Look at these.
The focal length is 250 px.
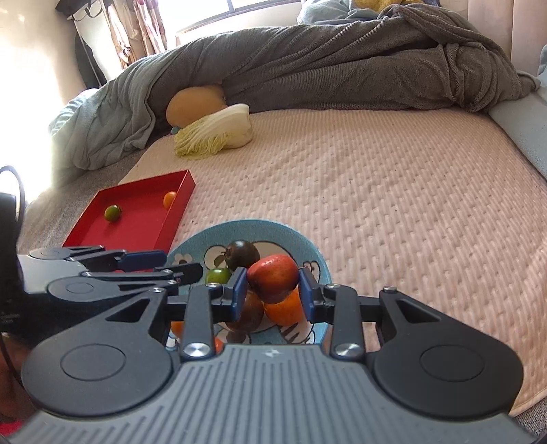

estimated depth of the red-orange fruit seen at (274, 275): 132 mm.
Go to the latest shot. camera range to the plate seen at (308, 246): 252 mm.
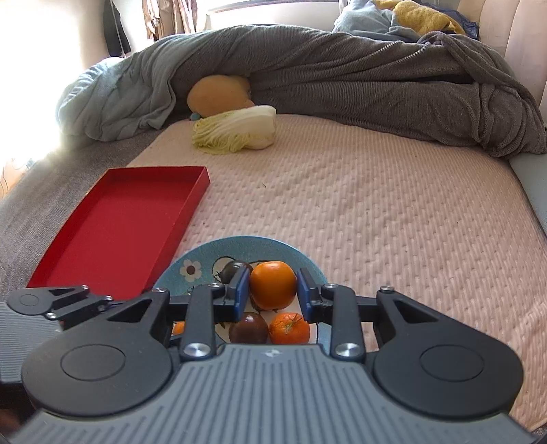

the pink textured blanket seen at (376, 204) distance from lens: 355 mm.
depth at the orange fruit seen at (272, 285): 131 mm.
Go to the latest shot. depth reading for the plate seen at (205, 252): 300 mm.
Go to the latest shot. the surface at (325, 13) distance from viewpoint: 1654 mm.
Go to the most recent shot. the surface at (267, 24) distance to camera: 584 mm.
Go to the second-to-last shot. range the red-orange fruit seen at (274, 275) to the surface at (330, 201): 218 mm.
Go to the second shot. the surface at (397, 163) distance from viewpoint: 414 mm.
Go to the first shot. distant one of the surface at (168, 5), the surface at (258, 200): The surface at (168, 5).
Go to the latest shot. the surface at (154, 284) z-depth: 277 mm.
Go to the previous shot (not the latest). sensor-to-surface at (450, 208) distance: 267 mm.
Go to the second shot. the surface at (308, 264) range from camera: 268 mm.
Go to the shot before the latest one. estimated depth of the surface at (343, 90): 503 mm.
